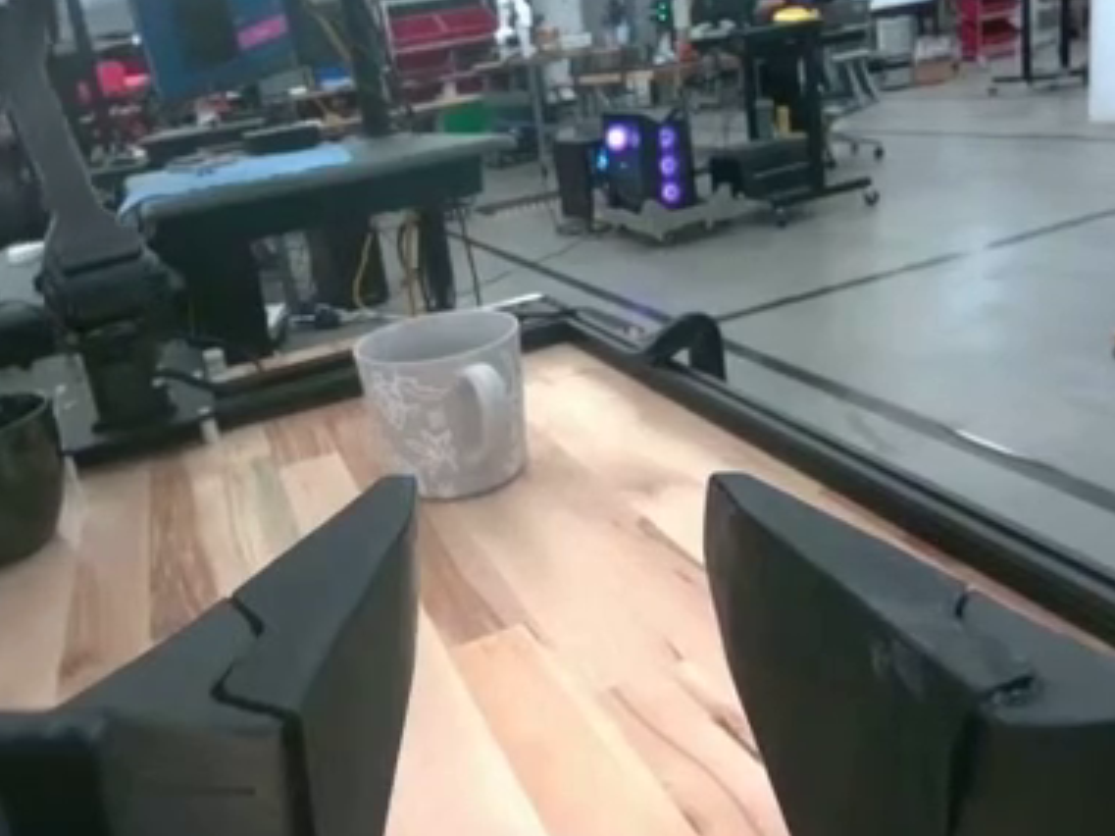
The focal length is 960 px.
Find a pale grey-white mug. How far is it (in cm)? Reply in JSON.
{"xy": [439, 366], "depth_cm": 54.1}
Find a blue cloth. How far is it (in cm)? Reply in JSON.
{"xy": [248, 175], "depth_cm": 117.9}
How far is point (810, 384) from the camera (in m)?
2.784
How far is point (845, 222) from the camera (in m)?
4.423
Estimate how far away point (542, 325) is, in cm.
83.8
